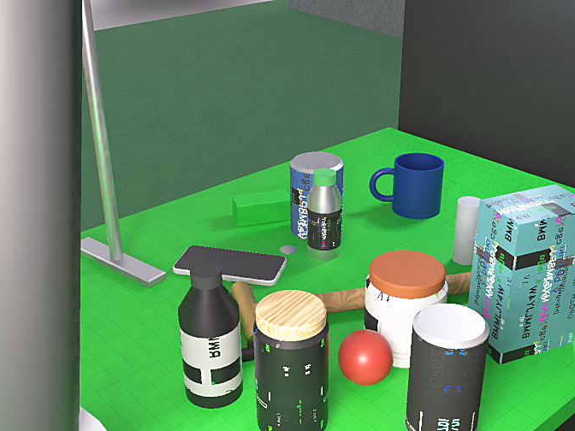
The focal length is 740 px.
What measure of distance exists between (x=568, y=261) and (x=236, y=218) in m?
0.490

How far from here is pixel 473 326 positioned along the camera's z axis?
0.639 metres

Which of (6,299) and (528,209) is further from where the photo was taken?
(528,209)

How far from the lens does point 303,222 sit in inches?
40.27

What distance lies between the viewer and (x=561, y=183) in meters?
1.248

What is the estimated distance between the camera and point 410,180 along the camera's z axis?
107.1 centimetres

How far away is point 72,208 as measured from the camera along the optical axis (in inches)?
15.10

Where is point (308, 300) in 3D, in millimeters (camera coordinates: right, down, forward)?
(19, 76, 660)

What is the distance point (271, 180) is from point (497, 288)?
544mm

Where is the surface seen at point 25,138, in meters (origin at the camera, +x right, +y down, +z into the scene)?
(-0.120, -0.036, 0.338)

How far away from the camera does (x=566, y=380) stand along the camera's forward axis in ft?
2.498

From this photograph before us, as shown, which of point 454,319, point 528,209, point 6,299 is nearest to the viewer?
point 6,299

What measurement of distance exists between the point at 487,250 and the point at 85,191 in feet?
7.529

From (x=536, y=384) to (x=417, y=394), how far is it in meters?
0.169

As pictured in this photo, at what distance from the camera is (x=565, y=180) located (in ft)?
4.072

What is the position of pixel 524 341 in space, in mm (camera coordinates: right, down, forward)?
(252, 134, 784)

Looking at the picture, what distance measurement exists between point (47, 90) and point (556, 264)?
57.8 cm

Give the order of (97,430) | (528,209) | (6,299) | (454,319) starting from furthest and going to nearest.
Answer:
(528,209)
(454,319)
(97,430)
(6,299)

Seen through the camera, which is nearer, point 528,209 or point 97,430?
point 97,430

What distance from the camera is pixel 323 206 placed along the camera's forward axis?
954 mm

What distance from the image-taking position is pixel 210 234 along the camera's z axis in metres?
1.060

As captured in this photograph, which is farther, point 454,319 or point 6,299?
point 454,319

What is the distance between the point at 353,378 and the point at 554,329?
0.232 m
